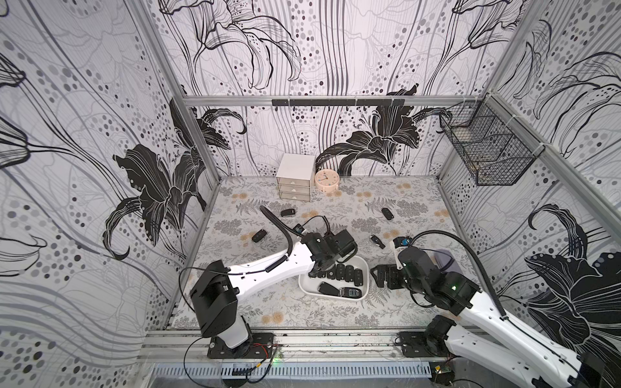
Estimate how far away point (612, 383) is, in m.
0.543
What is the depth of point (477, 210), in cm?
101.0
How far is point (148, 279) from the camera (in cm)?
78.9
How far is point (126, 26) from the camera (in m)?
0.681
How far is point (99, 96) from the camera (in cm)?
59.4
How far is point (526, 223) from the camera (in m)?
0.773
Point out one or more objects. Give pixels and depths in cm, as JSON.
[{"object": "silver edged smart key", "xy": [348, 292], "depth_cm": 84.5}, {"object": "black key", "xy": [326, 289], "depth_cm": 86.0}, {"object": "pink round alarm clock", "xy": [325, 180], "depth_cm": 118.6}, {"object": "white mini drawer cabinet", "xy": [295, 174], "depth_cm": 105.0}]
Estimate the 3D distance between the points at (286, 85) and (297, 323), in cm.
86.7
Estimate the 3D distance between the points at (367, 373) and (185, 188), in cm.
95.2
